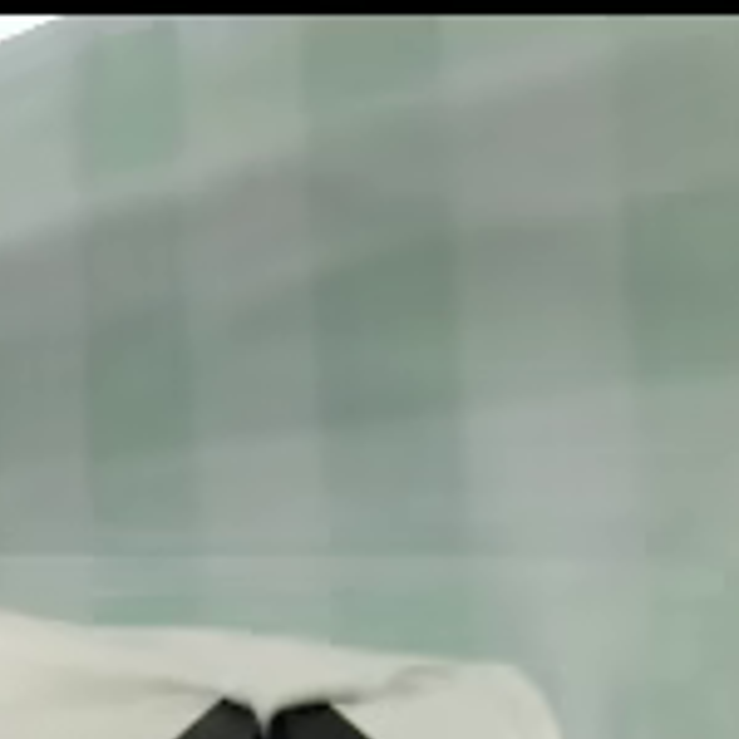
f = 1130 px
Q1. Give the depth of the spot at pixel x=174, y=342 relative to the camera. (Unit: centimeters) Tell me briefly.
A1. Roughly 32.2 cm from the viewpoint.

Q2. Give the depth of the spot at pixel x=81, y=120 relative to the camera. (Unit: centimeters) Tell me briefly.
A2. Roughly 34.3 cm from the viewpoint.

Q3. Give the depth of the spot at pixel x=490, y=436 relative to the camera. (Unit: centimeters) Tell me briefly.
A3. Roughly 27.8 cm from the viewpoint.

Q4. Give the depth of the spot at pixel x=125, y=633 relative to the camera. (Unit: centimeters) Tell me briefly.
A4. Roughly 32.3 cm from the viewpoint.

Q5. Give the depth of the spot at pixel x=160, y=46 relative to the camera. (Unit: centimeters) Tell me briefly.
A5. Roughly 33.2 cm from the viewpoint.

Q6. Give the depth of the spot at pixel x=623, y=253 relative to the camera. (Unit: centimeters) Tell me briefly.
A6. Roughly 26.8 cm from the viewpoint.

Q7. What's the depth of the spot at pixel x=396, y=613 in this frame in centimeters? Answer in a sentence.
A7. The camera is 28.4 cm from the spot at pixel x=396, y=613.

